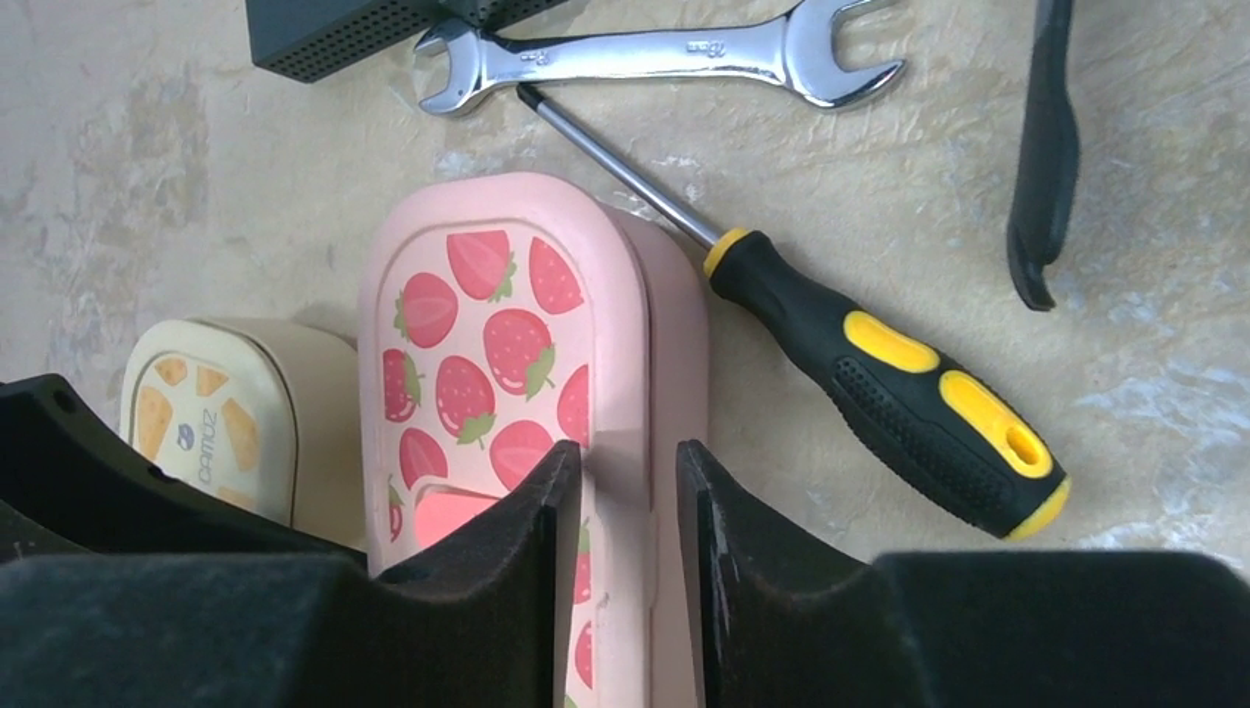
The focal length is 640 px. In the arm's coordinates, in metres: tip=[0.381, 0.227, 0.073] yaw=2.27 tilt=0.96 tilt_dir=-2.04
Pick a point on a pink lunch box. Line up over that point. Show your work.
Pink lunch box: pixel (535, 309)
Where the gripper would land: (632, 474)
Error right in the image ≈ -0.025 m
Error up in the image ≈ 0.040 m
Image right, in the arm's axes = (cos(yaw), sin(yaw)) = (cos(2.27), sin(2.27)) = (-0.644, 0.765)
Image up, in the arm's axes = (-sin(yaw), cos(yaw)) = (-0.765, -0.644)
Move = error right * image right + error up * image up = -0.025 * (-0.644, 0.765) + 0.040 * (-0.765, -0.644) = (-0.015, -0.045) m
Target = tip + move = (0.381, 0.227) + (-0.015, -0.045) = (0.366, 0.182) m
Distance to move = sqrt((-0.015)^2 + (-0.045)^2) = 0.047 m
Lined up to begin with (within 0.02 m)? 0.047 >= 0.02, so no
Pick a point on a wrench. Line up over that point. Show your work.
Wrench: pixel (779, 52)
Where the gripper would land: (632, 474)
Error right in the image ≈ 0.025 m
Error up in the image ≈ 0.114 m
Image right, in the arm's axes = (cos(yaw), sin(yaw)) = (cos(2.27), sin(2.27)) = (-0.644, 0.765)
Image up, in the arm's axes = (-sin(yaw), cos(yaw)) = (-0.765, -0.644)
Move = error right * image right + error up * image up = 0.025 * (-0.644, 0.765) + 0.114 * (-0.765, -0.644) = (-0.103, -0.054) m
Target = tip + move = (0.381, 0.227) + (-0.103, -0.054) = (0.278, 0.173) m
Distance to move = sqrt((-0.103)^2 + (-0.054)^2) = 0.116 m
Lined up to begin with (within 0.02 m)? 0.116 >= 0.02, so no
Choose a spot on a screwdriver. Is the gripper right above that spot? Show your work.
Screwdriver: pixel (939, 428)
Where the gripper would land: (632, 474)
Error right in the image ≈ 0.064 m
Error up in the image ≈ 0.011 m
Image right, in the arm's axes = (cos(yaw), sin(yaw)) = (cos(2.27), sin(2.27)) = (-0.644, 0.765)
Image up, in the arm's axes = (-sin(yaw), cos(yaw)) = (-0.765, -0.644)
Move = error right * image right + error up * image up = 0.064 * (-0.644, 0.765) + 0.011 * (-0.765, -0.644) = (-0.050, 0.042) m
Target = tip + move = (0.381, 0.227) + (-0.050, 0.042) = (0.331, 0.269) m
Distance to move = sqrt((-0.050)^2 + 0.042^2) = 0.065 m
Lined up (within 0.02 m)? 0.065 >= 0.02, so no
